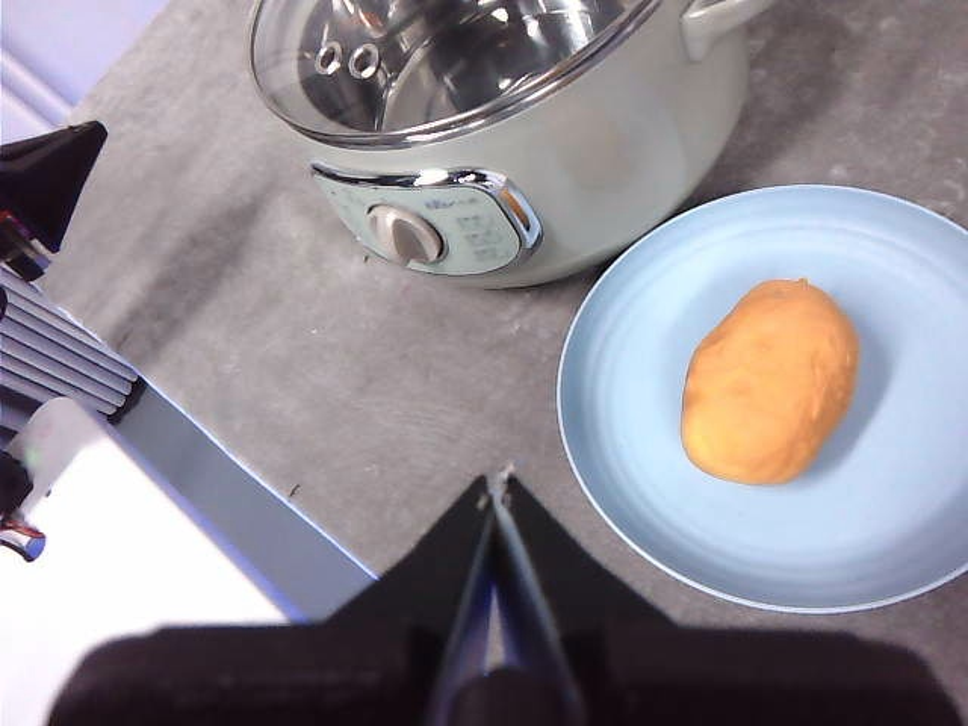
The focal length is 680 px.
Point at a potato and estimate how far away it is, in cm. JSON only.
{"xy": [770, 383], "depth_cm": 26.4}
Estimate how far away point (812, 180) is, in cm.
35.9
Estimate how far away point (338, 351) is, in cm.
43.0
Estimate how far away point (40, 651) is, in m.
0.408
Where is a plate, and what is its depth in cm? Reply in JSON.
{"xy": [891, 515], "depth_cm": 27.5}
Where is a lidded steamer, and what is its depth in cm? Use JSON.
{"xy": [604, 144], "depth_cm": 29.9}
